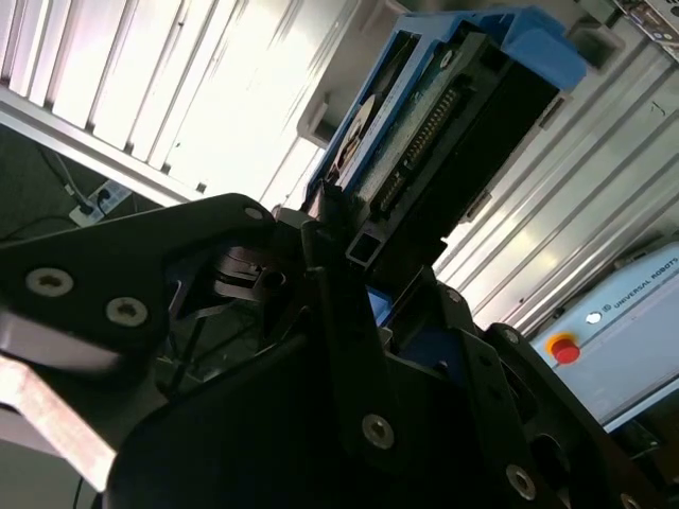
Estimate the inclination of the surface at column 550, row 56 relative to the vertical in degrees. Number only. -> 84
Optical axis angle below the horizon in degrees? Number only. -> 59
